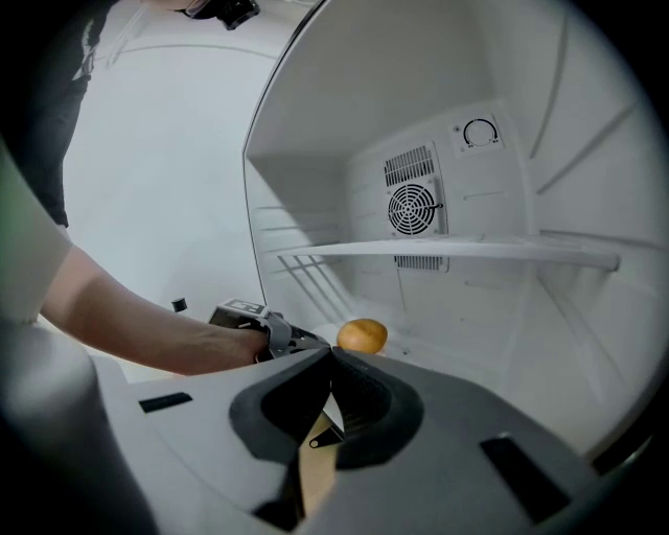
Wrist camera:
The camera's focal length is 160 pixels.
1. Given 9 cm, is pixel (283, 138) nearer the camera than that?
No
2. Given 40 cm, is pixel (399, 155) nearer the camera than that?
Yes
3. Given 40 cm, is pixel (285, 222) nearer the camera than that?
Yes
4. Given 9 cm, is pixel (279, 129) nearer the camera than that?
No
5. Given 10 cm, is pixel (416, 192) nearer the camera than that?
No
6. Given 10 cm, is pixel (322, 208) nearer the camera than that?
No
